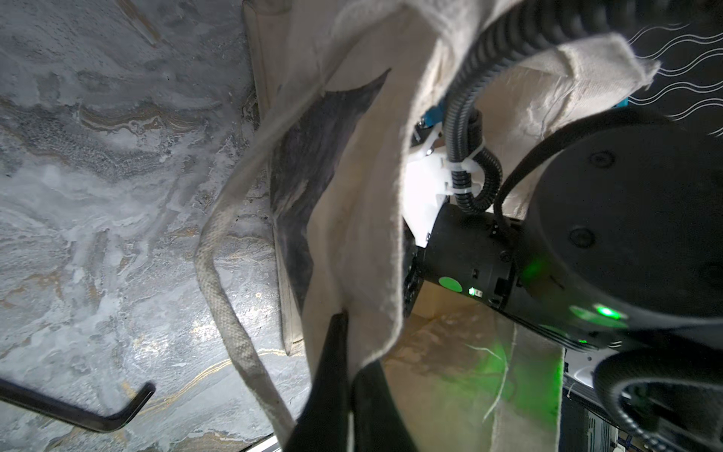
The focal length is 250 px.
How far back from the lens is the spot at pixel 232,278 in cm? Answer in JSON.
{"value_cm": 26.6}
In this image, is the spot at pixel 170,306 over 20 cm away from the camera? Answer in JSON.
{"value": true}
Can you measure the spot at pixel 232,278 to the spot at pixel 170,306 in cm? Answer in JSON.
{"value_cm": 5.7}
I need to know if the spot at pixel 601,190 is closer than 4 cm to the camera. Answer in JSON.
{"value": false}
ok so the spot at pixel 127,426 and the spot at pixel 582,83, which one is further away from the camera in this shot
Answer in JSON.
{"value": "spot at pixel 127,426"}
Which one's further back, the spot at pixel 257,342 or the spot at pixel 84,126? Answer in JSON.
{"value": "spot at pixel 257,342"}
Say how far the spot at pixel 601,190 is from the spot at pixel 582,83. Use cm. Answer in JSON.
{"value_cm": 16.4}
